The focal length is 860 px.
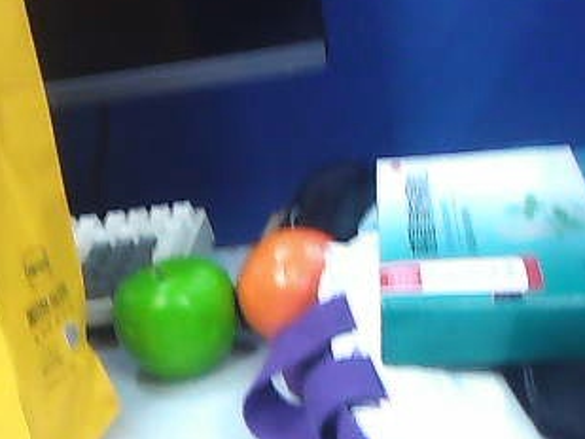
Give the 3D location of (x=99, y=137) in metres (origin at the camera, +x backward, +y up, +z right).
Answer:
(-0.724, 0.068, -0.161)

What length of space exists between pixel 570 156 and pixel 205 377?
0.256m

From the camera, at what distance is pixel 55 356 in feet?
1.453

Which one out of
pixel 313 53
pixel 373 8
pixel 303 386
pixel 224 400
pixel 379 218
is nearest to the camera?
pixel 303 386

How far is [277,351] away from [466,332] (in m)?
0.112

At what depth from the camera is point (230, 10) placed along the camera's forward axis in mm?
576

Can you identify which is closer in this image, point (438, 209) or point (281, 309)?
point (438, 209)

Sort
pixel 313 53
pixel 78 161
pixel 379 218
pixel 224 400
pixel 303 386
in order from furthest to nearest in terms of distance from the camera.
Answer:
pixel 78 161 → pixel 313 53 → pixel 224 400 → pixel 379 218 → pixel 303 386

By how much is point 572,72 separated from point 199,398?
1.287 feet

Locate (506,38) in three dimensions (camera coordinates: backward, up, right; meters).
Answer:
(-0.685, 0.138, 0.164)

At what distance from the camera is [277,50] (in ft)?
1.909

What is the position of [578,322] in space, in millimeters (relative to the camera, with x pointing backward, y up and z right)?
(-366, -44, 121)

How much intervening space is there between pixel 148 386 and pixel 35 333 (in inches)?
5.34

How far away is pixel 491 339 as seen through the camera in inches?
14.79

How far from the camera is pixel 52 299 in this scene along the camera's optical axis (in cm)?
44.4

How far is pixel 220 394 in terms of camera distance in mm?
519

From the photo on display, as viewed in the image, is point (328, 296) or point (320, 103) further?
point (320, 103)

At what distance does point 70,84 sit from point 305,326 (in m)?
0.268

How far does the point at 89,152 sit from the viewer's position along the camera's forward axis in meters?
0.731

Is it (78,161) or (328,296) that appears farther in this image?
(78,161)

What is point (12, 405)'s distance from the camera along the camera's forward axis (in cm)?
40.9

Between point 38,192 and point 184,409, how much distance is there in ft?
0.519

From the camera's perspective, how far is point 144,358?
530mm
